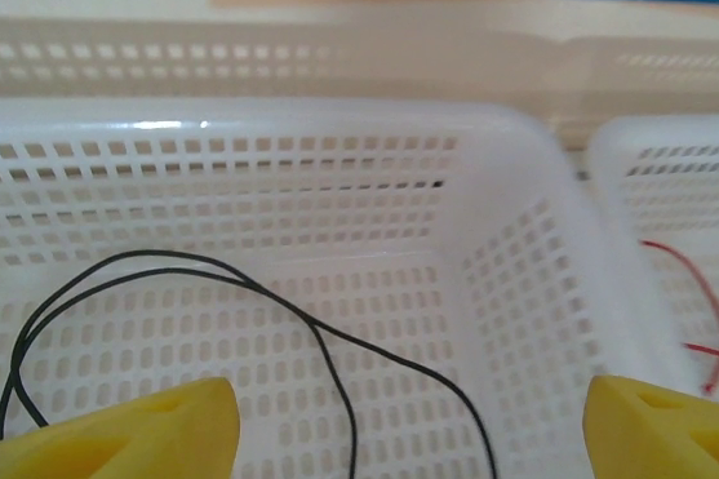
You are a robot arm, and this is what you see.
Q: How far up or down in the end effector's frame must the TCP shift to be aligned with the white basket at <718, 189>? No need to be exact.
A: Down 6 centimetres
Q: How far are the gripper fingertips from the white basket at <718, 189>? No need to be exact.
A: Around 33 centimetres
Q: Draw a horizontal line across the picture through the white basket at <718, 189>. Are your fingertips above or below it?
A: Below
